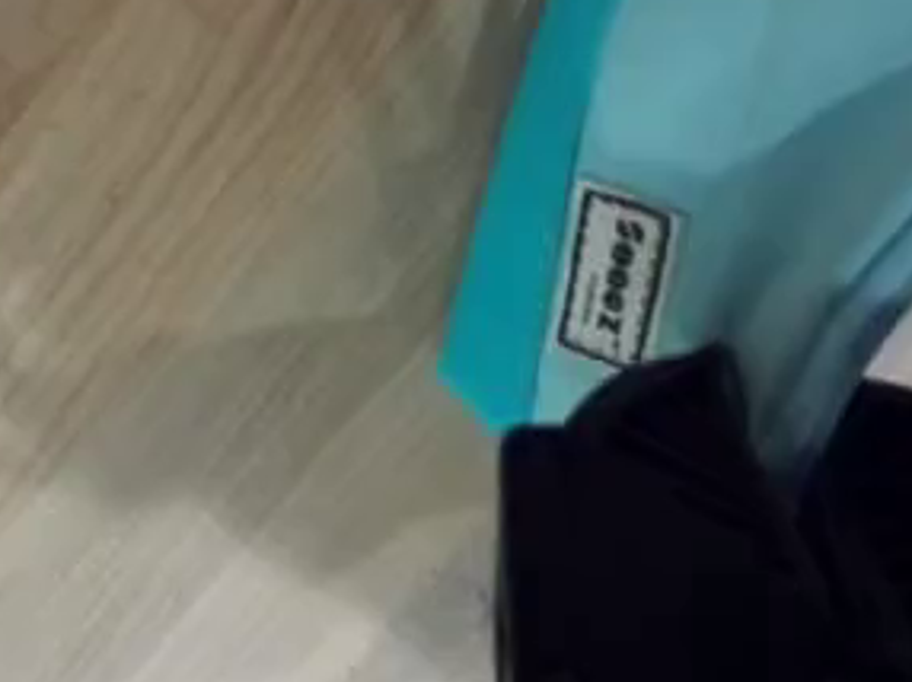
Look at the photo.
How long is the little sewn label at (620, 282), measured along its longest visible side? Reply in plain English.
I'd put the little sewn label at (620, 282) at 3.0cm.

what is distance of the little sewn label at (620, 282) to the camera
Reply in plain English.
Estimated at 21.0cm.

